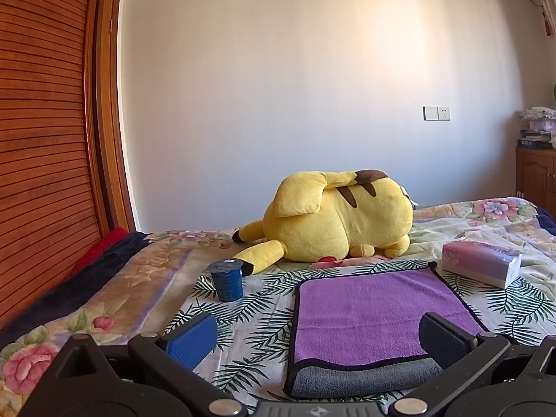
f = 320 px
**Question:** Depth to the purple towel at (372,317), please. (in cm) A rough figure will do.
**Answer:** 46 centimeters

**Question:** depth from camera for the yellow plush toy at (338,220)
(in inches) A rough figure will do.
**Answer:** 29 inches

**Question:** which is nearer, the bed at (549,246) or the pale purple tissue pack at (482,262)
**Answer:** the pale purple tissue pack

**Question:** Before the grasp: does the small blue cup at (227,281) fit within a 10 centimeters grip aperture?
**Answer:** yes

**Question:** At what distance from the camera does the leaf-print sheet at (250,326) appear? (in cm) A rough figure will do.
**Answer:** 47 centimeters

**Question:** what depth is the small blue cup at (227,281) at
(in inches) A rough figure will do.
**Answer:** 21 inches

